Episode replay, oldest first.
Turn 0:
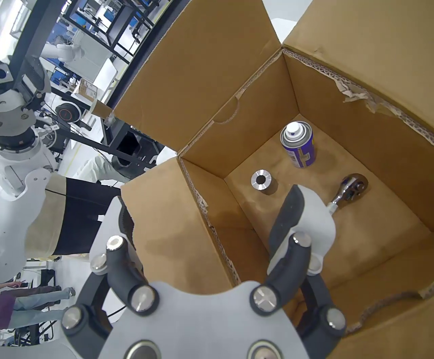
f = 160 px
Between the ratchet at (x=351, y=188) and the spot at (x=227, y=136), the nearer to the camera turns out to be the ratchet at (x=351, y=188).
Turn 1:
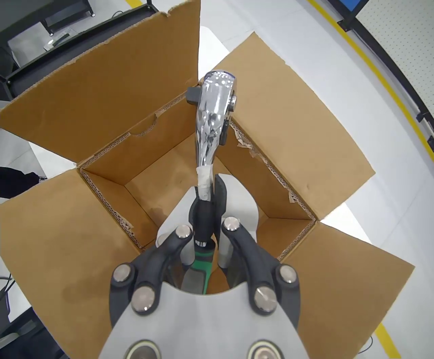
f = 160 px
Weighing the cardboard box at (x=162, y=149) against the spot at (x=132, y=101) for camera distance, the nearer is the spot at (x=132, y=101).
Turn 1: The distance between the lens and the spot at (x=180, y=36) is 170 millimetres.
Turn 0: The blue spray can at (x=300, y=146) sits 232 millimetres from the camera.
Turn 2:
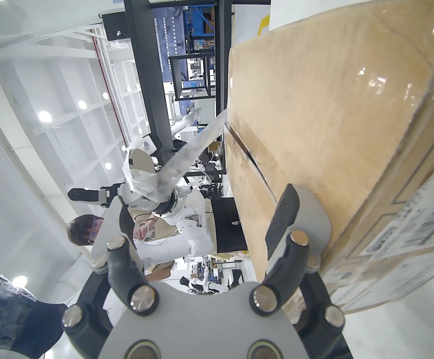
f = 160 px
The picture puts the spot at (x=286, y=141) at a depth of 123 millimetres.
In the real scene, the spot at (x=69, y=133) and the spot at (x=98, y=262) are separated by 5331 millimetres, point to point.
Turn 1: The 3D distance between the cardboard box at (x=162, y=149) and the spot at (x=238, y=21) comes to 1574 millimetres.
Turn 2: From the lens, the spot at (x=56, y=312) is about 393 millimetres away.
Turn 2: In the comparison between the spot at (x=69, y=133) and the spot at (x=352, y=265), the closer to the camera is the spot at (x=352, y=265).
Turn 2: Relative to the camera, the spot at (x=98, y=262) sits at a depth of 74 millimetres.
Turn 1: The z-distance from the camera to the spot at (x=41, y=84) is 123 millimetres.
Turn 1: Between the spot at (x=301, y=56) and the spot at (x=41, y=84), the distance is 1771 millimetres.
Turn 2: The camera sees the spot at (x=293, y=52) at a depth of 109 millimetres.
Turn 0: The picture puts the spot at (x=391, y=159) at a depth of 179 millimetres.
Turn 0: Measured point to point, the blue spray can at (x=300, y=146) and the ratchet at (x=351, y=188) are 104 millimetres apart.
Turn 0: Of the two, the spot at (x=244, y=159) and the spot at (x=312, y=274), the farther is the spot at (x=244, y=159).
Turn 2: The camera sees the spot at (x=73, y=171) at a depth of 3889 millimetres.
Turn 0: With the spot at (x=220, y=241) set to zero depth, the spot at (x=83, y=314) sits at -158 millimetres.
